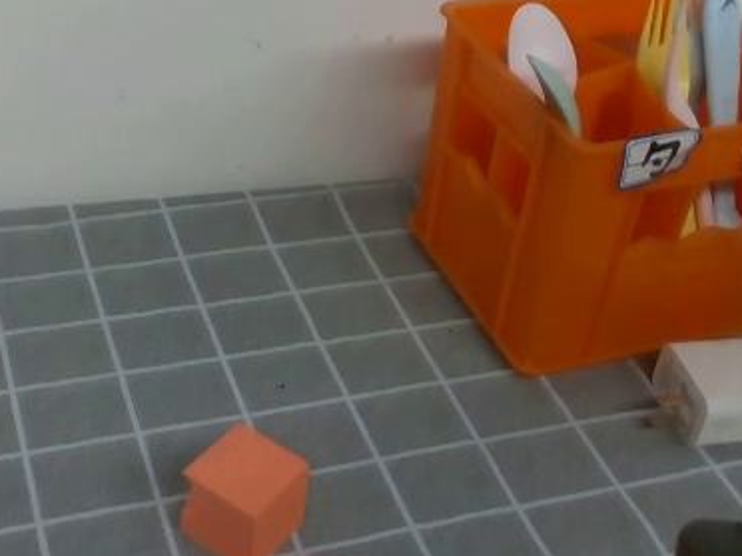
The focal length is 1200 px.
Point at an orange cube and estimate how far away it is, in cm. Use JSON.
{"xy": [248, 497], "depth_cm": 46.7}
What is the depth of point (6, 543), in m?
0.484
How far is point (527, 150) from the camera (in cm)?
53.8
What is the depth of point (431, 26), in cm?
66.7
